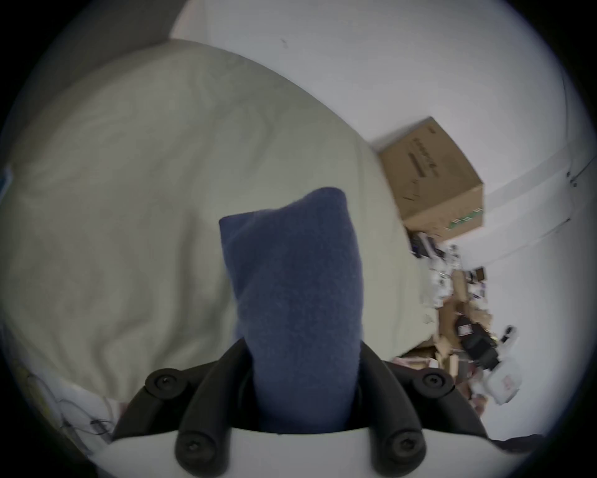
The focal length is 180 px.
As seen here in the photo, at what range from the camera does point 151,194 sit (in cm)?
18.1

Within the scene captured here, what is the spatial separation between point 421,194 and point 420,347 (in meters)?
1.139

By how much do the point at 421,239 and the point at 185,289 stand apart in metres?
1.051

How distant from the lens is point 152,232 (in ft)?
0.562

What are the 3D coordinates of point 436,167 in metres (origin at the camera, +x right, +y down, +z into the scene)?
(0.741, -0.388, 0.715)

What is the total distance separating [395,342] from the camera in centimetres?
43.6

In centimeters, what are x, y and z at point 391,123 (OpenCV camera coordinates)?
(59.8, -75.0, 87.2)

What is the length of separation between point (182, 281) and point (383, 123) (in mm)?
1262

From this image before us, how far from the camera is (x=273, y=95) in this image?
1.612 feet

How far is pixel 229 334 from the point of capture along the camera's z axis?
0.629 ft

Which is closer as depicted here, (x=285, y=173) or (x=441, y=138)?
(x=285, y=173)

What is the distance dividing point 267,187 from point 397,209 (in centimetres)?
81.8

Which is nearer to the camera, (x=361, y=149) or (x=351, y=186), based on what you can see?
(x=351, y=186)

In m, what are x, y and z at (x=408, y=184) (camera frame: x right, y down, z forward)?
(0.621, -0.313, 0.845)

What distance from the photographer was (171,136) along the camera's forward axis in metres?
0.219

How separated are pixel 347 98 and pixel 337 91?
70mm

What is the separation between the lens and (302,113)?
1.838ft

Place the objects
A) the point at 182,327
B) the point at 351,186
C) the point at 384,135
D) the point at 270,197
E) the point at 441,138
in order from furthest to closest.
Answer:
the point at 384,135 > the point at 441,138 > the point at 351,186 > the point at 270,197 > the point at 182,327

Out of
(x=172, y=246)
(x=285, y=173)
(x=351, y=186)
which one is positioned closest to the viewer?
(x=172, y=246)

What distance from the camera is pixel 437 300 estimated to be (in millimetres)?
750

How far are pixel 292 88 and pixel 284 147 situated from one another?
542 millimetres

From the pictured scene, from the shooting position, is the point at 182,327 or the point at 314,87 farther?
the point at 314,87

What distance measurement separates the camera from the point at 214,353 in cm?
17.0
